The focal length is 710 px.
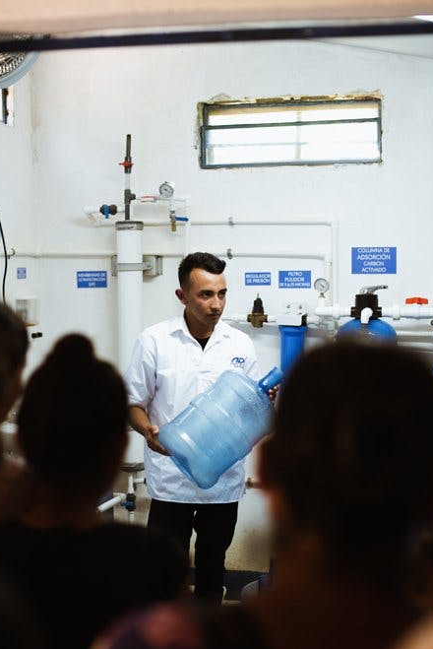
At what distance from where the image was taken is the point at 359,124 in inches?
144

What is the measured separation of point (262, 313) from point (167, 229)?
69 cm

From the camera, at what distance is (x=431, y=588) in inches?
38.7

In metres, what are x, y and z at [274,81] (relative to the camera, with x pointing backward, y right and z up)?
(-3.67, 0.30, 1.26)

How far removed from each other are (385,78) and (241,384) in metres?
1.93

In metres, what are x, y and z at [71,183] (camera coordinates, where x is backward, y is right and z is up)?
(-3.89, -0.80, 0.77)

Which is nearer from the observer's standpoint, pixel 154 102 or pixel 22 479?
pixel 22 479

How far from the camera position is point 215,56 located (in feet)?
12.2

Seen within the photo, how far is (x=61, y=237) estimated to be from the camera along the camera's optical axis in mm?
3932

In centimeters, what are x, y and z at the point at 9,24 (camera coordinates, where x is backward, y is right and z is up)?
(-144, -42, 61)

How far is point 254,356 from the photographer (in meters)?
2.72

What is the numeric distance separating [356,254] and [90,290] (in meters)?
1.47

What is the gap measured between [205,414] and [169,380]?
0.19 metres

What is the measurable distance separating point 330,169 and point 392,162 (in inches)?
12.3

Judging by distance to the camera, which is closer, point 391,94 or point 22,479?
point 22,479

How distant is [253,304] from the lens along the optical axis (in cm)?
374

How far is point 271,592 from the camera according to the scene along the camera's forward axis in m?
0.63

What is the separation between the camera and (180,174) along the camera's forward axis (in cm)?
379

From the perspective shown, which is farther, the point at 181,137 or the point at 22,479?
the point at 181,137

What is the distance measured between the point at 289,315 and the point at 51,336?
4.53 feet

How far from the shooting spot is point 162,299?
3.86m
